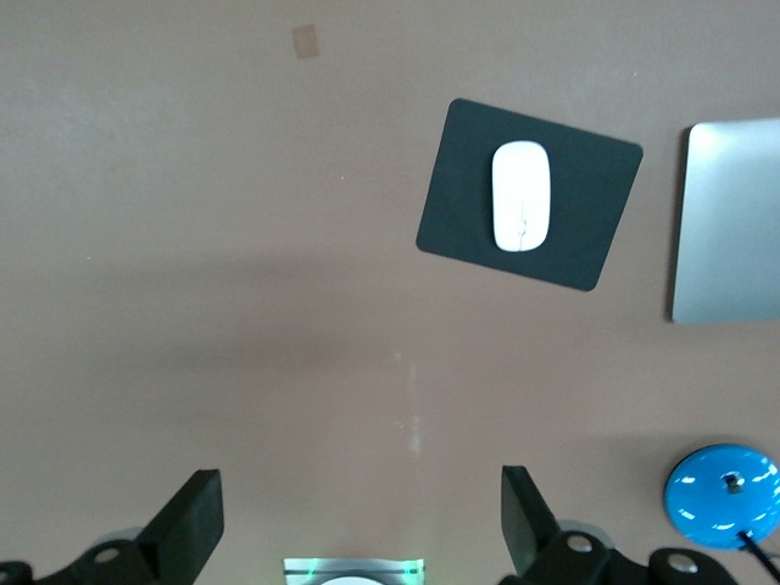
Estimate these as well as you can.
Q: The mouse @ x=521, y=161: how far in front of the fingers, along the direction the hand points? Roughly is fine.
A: 33 cm along the approach axis.
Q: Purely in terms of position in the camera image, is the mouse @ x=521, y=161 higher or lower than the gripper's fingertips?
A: The mouse @ x=521, y=161 is higher in the camera image.
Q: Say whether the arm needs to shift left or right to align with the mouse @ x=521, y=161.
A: That's right.
